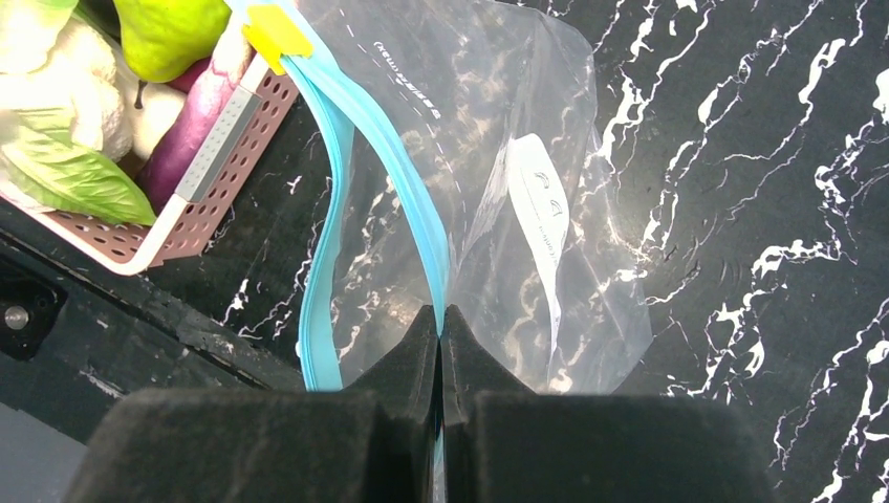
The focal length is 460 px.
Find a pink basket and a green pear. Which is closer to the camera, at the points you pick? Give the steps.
Pink basket: at (128, 246), depth ≈ 31.0 cm
Green pear: at (171, 28), depth ≈ 26.0 cm
Depths: 26.0 < 31.0
Closer to the camera: green pear
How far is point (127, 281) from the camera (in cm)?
37.9
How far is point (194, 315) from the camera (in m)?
0.376
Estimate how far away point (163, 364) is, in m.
0.379
